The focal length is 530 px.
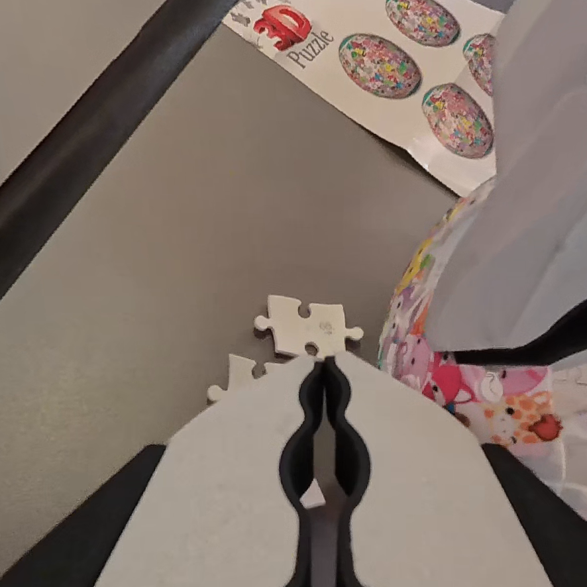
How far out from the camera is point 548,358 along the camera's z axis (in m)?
0.098

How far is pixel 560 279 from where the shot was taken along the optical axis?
8.3cm

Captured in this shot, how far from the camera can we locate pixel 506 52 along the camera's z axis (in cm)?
10.6

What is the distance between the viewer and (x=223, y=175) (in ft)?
0.775

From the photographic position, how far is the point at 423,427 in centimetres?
9.5

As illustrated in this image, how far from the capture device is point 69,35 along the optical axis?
25.0 cm

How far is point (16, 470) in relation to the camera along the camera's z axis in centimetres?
15.5

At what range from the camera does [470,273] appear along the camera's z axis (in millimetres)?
93

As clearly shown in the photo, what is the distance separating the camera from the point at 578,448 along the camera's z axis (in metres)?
0.093
